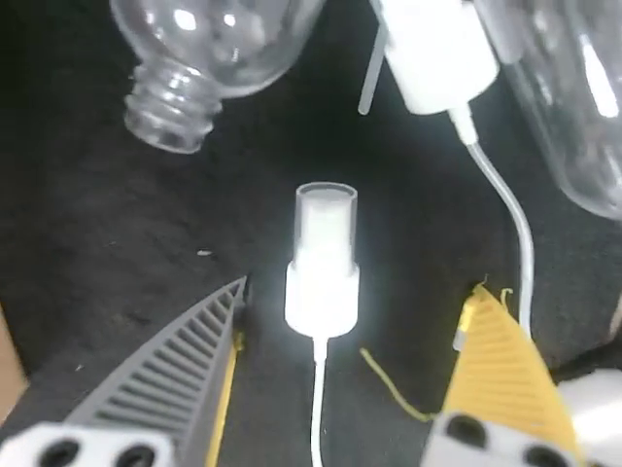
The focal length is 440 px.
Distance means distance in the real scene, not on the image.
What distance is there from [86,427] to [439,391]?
0.138 m

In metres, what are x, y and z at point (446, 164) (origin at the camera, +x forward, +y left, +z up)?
(0.136, -0.045, 0.019)

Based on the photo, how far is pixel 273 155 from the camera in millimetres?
136

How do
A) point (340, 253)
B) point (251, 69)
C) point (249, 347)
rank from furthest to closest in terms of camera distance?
point (249, 347) > point (340, 253) > point (251, 69)

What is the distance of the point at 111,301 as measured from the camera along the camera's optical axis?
0.517 feet

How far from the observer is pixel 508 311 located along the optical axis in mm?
159

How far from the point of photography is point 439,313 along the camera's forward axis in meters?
0.159

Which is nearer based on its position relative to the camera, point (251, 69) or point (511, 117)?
point (251, 69)

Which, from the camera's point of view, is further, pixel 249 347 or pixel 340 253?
pixel 249 347

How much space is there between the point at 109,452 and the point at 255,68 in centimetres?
7.5

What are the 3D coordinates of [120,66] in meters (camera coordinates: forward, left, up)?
(0.126, 0.051, 0.045)

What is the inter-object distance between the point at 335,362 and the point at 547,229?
0.087 m

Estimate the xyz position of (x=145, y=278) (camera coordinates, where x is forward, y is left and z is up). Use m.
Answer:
(0.154, 0.054, -0.018)

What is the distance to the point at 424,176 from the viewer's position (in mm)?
138

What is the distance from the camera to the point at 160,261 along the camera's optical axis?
151mm

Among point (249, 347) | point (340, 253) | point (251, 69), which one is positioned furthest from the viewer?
point (249, 347)

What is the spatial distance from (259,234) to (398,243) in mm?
46

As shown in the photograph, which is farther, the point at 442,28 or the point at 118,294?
the point at 118,294

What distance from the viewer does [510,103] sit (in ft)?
0.420

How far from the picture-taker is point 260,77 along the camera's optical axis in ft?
0.315

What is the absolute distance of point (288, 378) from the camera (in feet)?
0.564

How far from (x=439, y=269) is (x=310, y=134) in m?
0.064

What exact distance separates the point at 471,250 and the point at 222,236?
8.3cm
